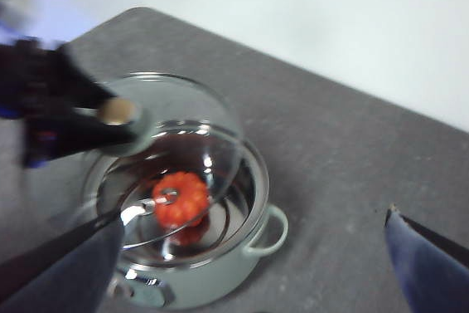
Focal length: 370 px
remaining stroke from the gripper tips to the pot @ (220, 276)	24.7 centimetres
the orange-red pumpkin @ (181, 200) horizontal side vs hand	Left
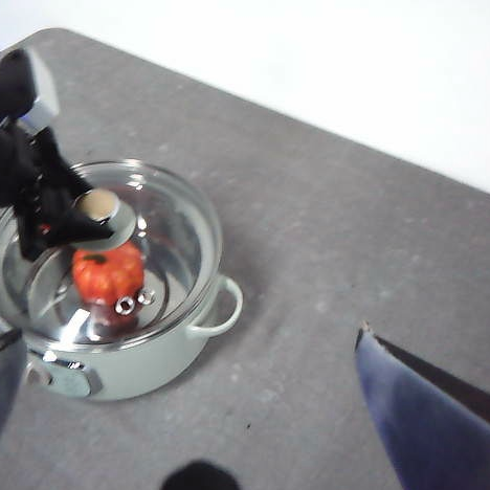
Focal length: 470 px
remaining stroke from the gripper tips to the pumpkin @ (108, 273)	34.8 centimetres
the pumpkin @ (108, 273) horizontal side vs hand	Left
